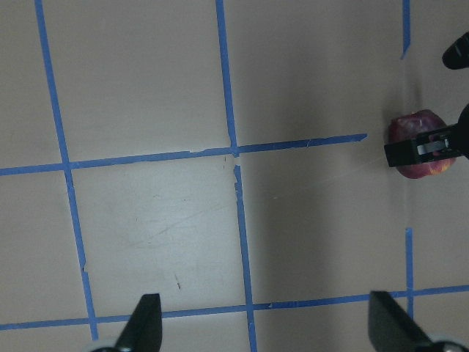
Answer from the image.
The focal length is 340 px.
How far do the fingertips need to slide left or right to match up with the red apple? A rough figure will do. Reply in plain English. The sideways correction needed to align the end effector with the red apple is 0.19m right.
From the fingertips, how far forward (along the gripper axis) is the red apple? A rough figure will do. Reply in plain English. To be level with the red apple, the gripper must still advance 0.27m.
